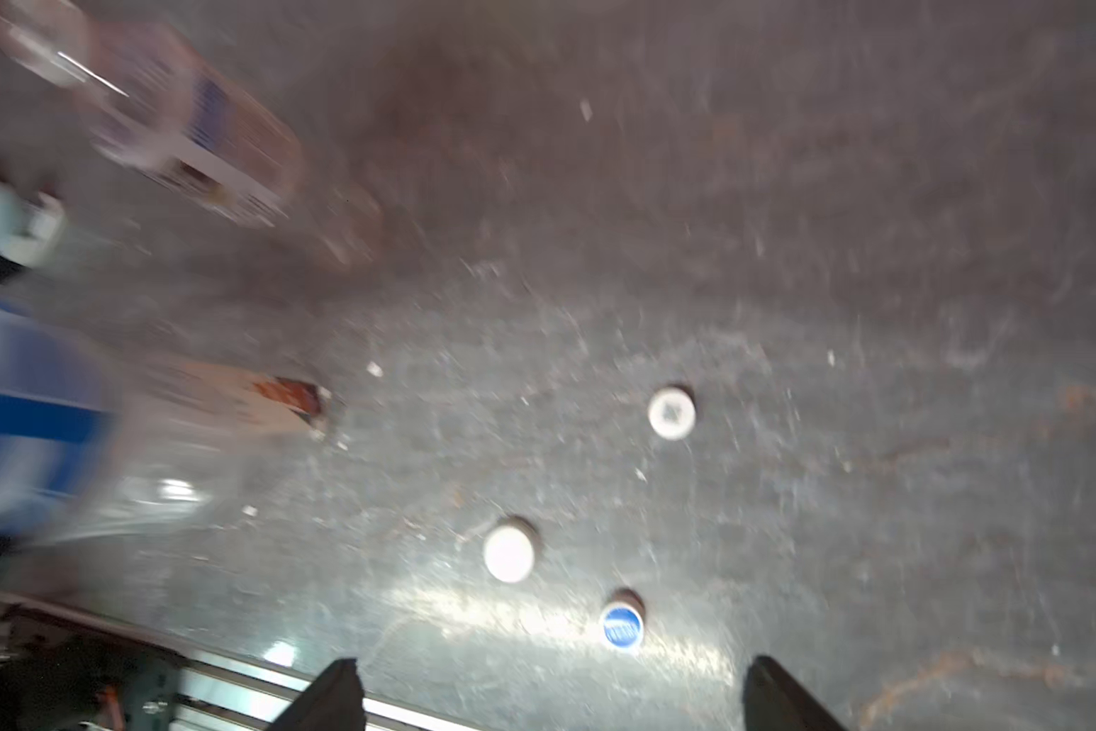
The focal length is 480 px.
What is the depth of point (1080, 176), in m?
0.278
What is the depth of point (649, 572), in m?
0.327
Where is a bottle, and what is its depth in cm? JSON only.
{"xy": [169, 119], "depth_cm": 21.8}
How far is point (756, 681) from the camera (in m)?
0.090
